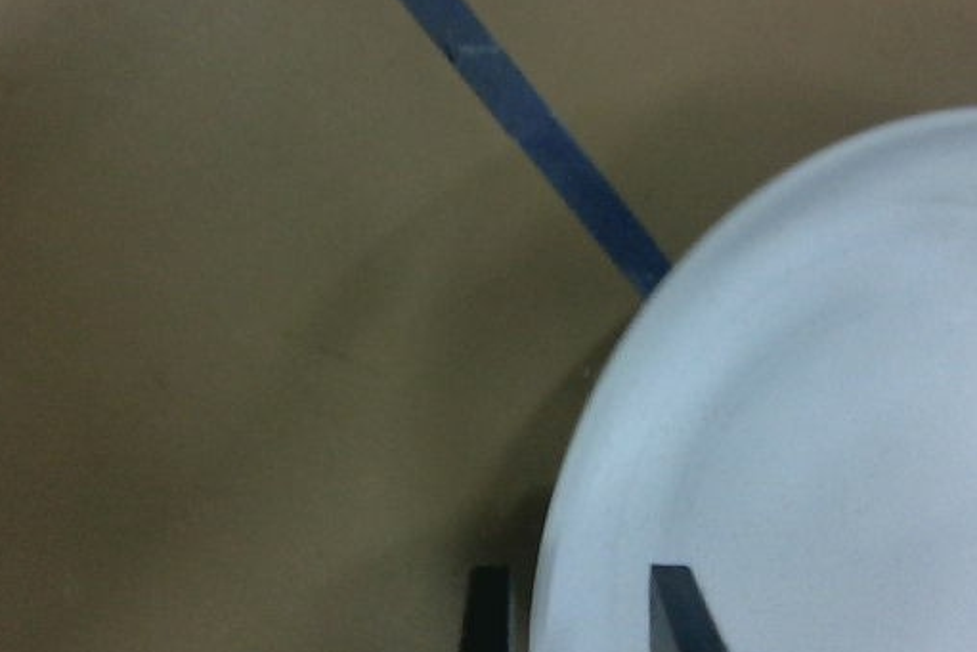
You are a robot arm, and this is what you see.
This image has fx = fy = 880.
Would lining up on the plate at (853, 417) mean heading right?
Yes

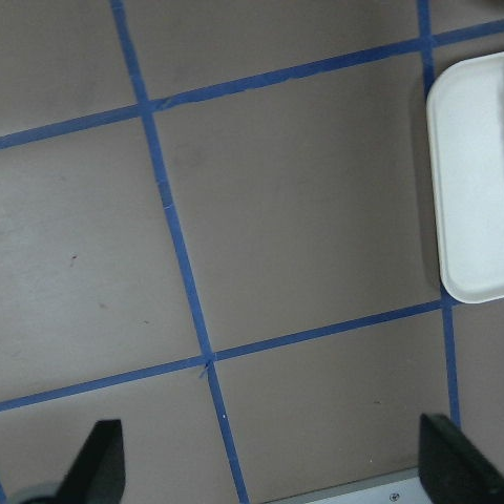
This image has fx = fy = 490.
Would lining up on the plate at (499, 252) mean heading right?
Yes

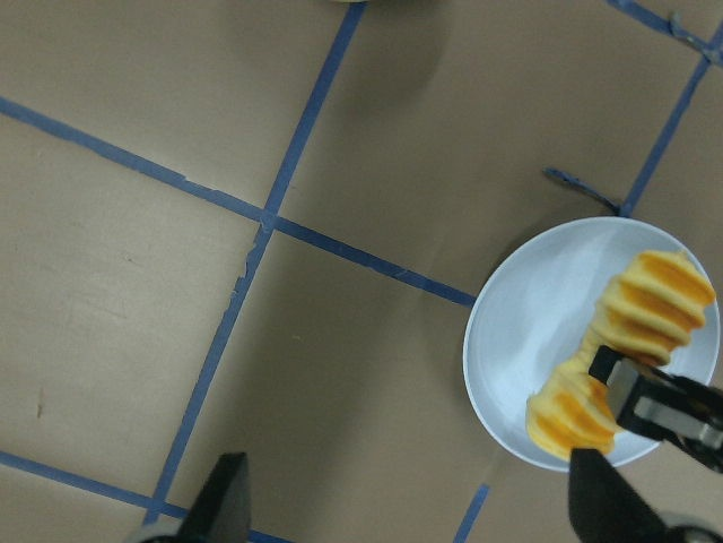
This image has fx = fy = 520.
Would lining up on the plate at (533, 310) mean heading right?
Yes

